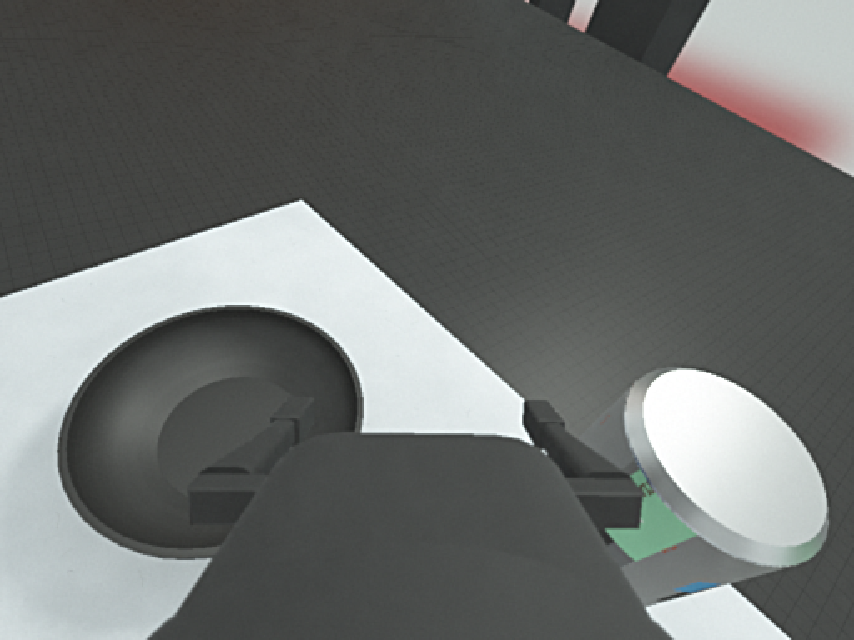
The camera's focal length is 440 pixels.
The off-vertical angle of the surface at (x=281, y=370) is 62 deg.
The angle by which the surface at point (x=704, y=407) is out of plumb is 90 deg.
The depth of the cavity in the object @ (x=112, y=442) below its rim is 1.1 inches.
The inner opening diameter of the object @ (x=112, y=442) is 4.9 inches.
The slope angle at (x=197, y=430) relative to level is 0 deg.
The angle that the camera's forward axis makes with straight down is 43 deg.
